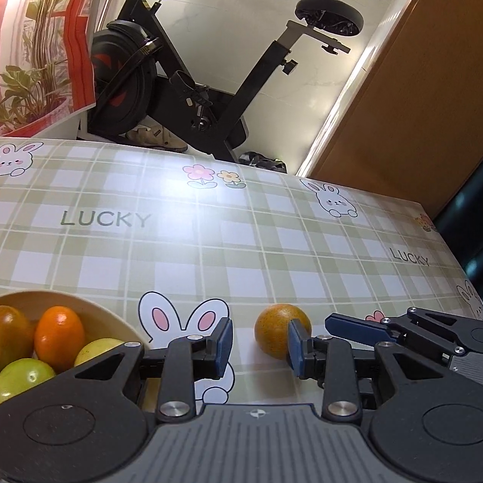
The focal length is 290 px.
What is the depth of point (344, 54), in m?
0.83
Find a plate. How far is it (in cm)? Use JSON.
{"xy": [74, 303], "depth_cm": 15.9}
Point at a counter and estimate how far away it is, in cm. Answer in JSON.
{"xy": [226, 244], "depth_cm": 27.8}
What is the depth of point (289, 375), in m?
0.21
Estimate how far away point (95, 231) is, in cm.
23.0
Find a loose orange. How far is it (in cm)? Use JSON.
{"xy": [278, 330], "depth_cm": 19.7}
